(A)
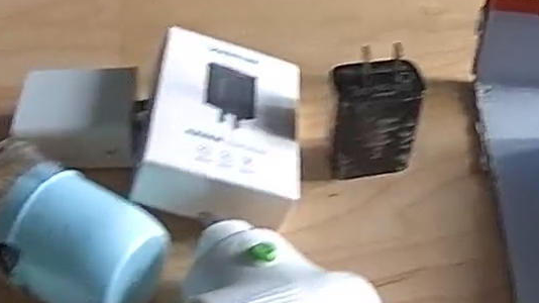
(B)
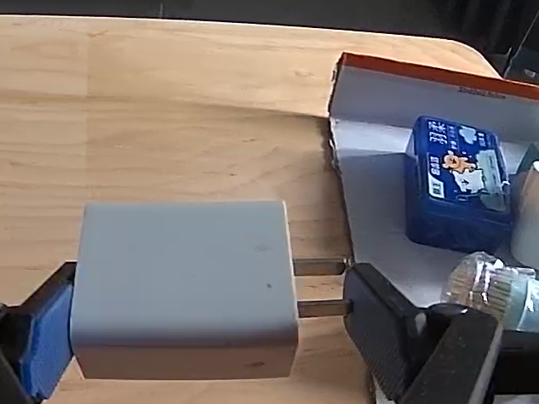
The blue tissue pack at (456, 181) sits 0.348 m from the camera.
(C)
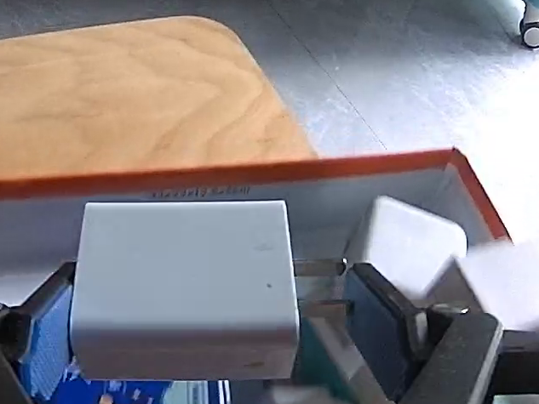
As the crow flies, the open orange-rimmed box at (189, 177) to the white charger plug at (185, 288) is 0.102 m.
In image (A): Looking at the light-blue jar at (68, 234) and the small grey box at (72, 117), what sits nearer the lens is the light-blue jar.
